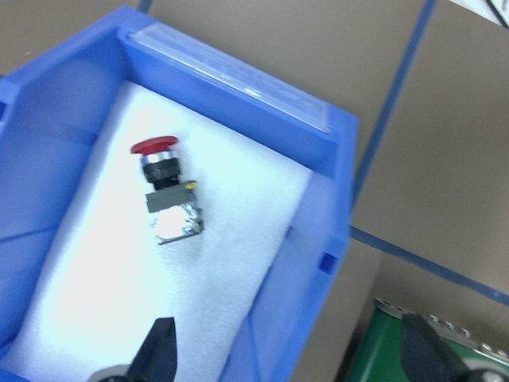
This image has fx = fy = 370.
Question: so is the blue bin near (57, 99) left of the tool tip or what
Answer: Yep

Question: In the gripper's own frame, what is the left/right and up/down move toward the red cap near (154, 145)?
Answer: Left 9 cm, then up 8 cm

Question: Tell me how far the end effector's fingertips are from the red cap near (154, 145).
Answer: Roughly 17 cm

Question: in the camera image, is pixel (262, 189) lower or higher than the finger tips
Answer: Higher

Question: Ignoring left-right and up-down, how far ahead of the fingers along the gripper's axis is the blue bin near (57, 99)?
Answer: Roughly 8 cm

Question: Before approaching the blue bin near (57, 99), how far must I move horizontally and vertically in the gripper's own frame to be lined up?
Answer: Left 14 cm, then up 11 cm

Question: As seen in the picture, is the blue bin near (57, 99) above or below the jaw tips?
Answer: Above

